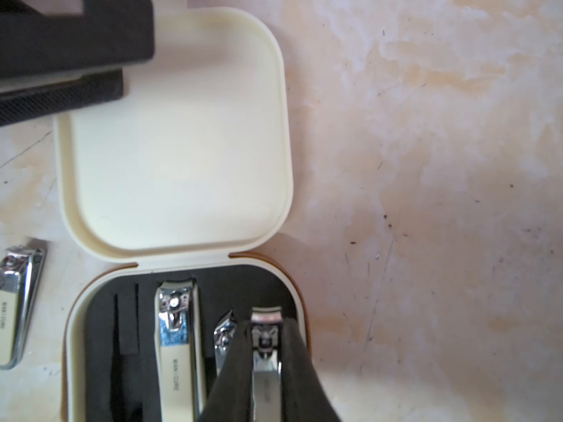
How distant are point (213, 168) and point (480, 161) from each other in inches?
6.25

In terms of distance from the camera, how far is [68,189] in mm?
117

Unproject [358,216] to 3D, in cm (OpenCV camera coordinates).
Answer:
(4.3, 0.3, 14.0)

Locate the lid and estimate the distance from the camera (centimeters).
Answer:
(176,146), 12.2 centimeters

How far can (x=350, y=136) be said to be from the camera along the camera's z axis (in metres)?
0.144

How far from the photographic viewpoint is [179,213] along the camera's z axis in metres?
0.121

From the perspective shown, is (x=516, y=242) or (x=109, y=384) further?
(x=516, y=242)

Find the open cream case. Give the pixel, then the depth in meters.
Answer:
(74,347), 0.103 meters

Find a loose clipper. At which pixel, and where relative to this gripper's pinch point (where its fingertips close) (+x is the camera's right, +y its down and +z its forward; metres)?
[17, 310], offset (-0.124, -0.003, 0.012)

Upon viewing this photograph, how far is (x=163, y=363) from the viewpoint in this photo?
0.346ft

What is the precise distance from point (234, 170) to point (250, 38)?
7.8 centimetres

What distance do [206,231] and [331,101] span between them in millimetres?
102

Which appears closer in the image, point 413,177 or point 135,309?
point 135,309

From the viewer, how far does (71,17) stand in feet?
0.189

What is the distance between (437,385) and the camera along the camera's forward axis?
0.137 m

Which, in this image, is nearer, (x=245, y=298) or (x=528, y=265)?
(x=245, y=298)

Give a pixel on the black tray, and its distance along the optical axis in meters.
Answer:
(99,318), 0.105 meters

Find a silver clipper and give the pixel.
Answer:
(265, 344)

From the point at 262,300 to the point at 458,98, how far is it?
16.4 centimetres

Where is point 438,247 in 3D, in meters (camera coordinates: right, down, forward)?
(0.089, 0.019, 0.145)

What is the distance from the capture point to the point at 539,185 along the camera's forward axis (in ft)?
0.514

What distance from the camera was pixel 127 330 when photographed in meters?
0.106
